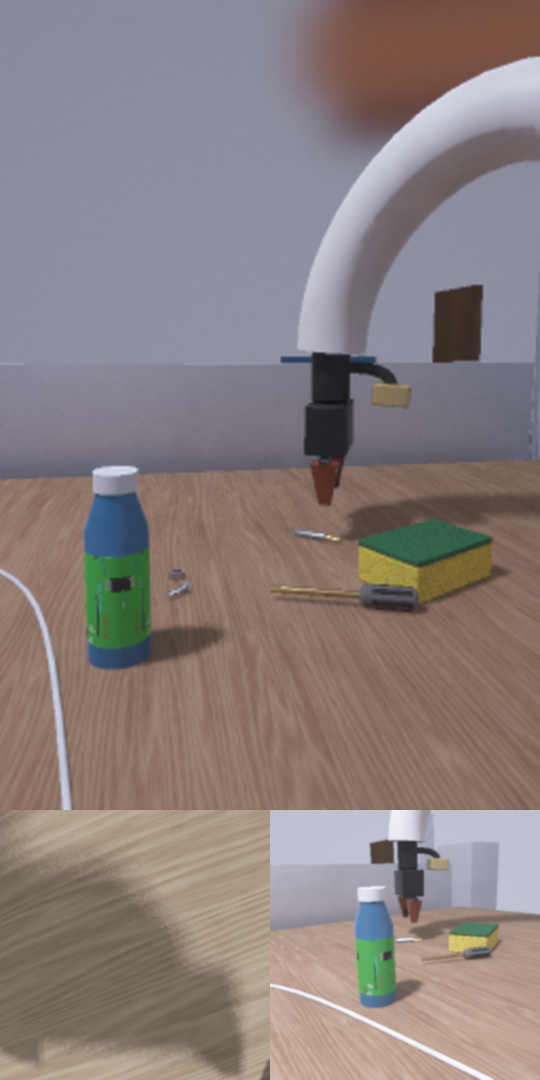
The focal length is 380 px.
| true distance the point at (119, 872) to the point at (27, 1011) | 0.068 m |
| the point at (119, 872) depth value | 0.149 m |
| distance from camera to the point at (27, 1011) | 0.155 m |
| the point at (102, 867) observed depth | 0.150 m |
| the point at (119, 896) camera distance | 0.149 m |
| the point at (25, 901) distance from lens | 0.154 m |
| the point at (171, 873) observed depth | 0.146 m |
